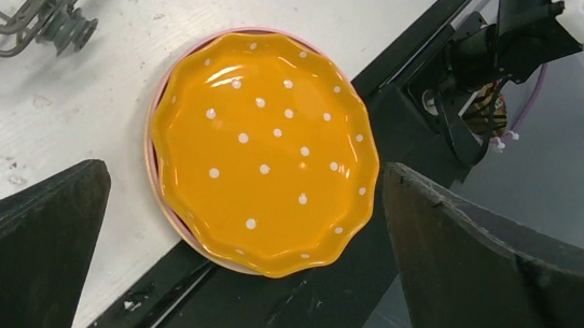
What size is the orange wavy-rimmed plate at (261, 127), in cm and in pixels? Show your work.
Real size: about 19.2 cm
Edge pixels: (234, 34), (293, 271)
Size in pixels = sqrt((293 - 234)^2 + (271 - 34)^2) = 244 px
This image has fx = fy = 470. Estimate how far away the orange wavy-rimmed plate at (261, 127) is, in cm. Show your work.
Distance = focal length * real size / size in pixels = 470 * 19.2 / 244 = 37.0 cm
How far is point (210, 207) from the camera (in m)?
0.345
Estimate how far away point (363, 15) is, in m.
0.520
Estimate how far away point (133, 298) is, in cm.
33.4
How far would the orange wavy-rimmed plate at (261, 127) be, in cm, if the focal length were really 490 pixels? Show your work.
Distance = focal length * real size / size in pixels = 490 * 19.2 / 244 = 38.6 cm
